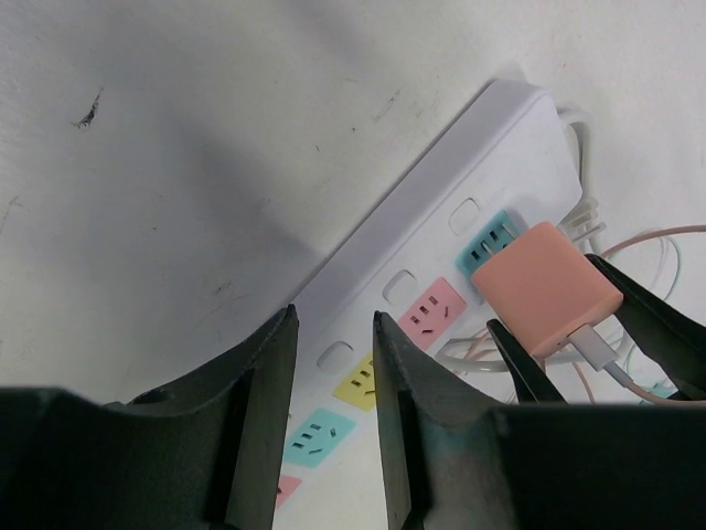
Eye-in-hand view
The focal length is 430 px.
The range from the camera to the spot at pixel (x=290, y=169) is 6.6 inches.
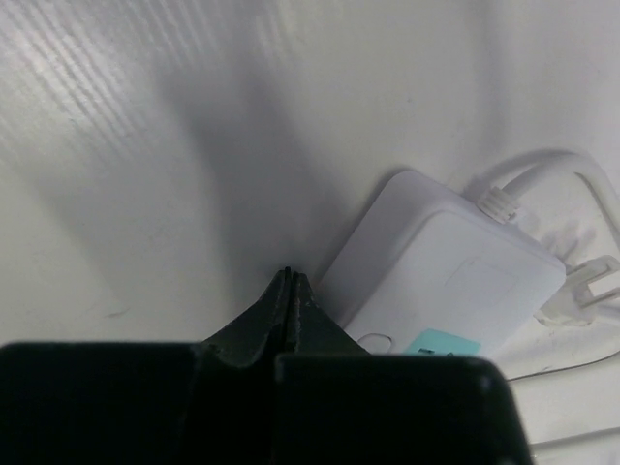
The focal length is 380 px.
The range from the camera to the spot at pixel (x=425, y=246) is 4.9 inches.
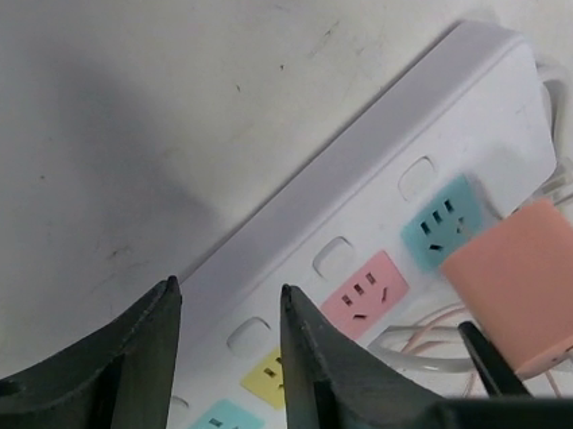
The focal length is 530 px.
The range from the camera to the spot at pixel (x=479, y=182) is 8.4 inches.
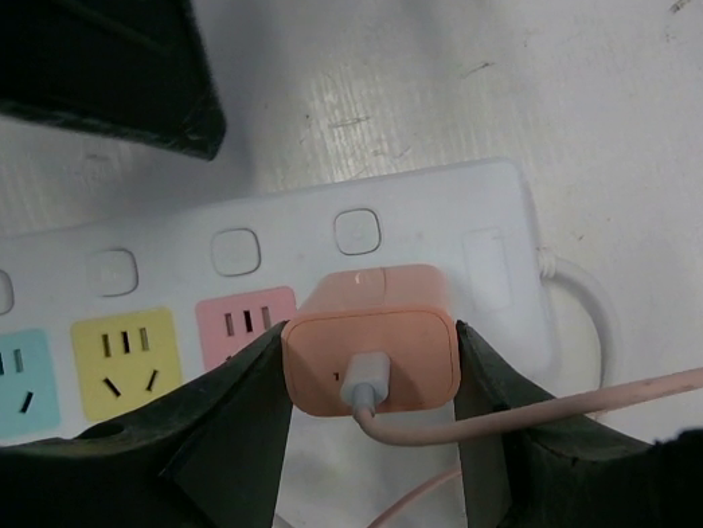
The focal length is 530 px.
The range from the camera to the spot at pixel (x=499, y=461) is 3.0 inches.
